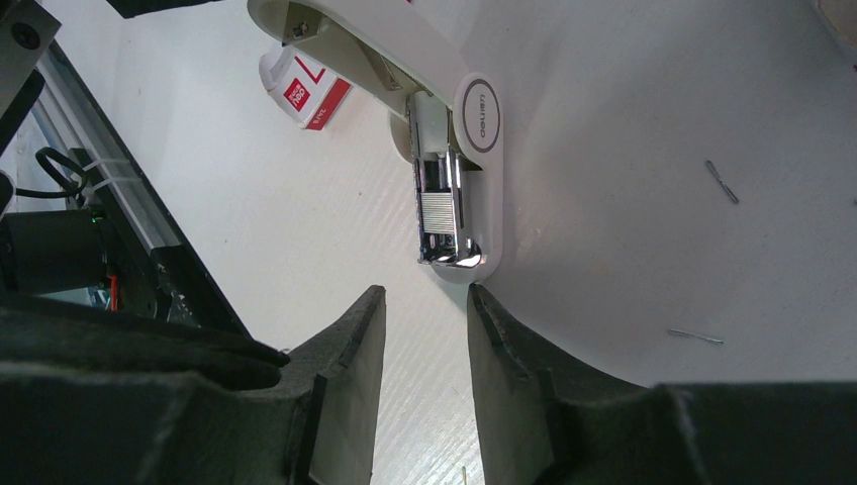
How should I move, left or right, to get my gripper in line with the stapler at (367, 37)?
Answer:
Left, judging by the image.
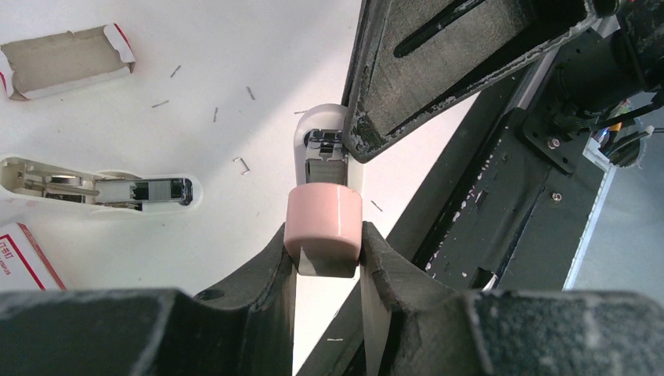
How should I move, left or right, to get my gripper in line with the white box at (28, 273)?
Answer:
Left, judging by the image.
